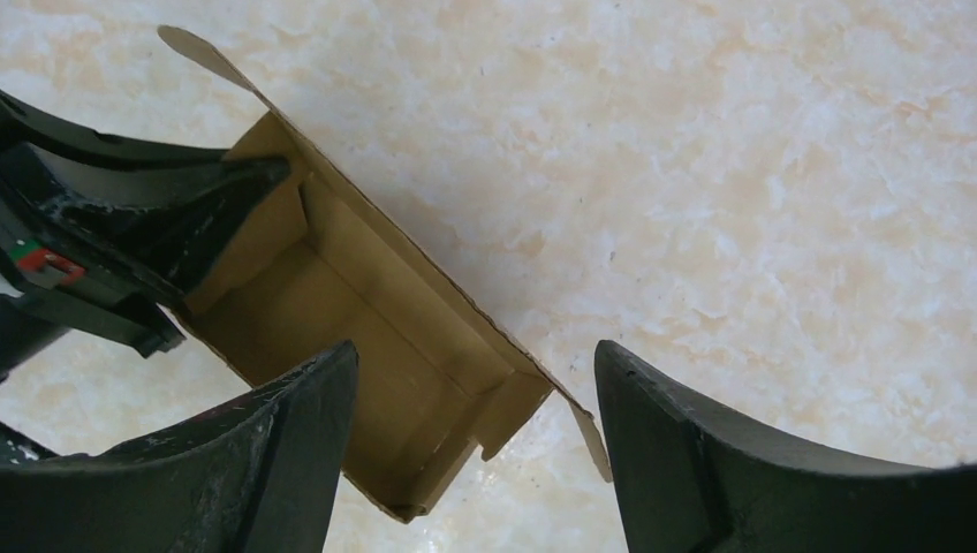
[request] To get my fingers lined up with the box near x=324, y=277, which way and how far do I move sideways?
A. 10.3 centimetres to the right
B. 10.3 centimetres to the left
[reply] B
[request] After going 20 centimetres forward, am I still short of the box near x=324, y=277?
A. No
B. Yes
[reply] A
